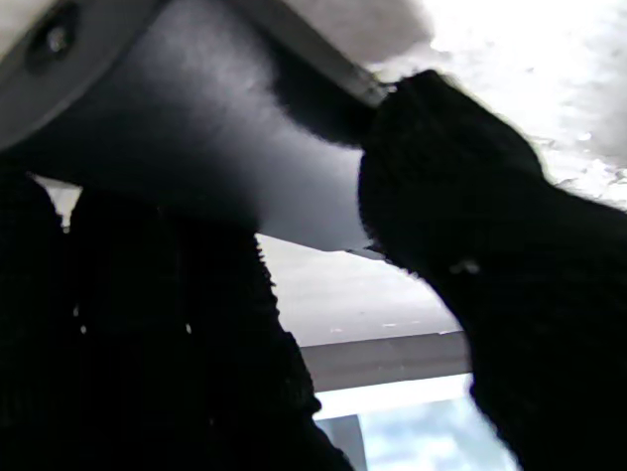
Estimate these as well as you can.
depth order the surface at (585, 95) vs the surface at (262, 5) - farther:
The surface at (585, 95)
the surface at (582, 231) z distance from camera:
6 centimeters
the surface at (172, 167) depth value:
8 centimeters
camera depth of the surface at (295, 11):
7 centimeters
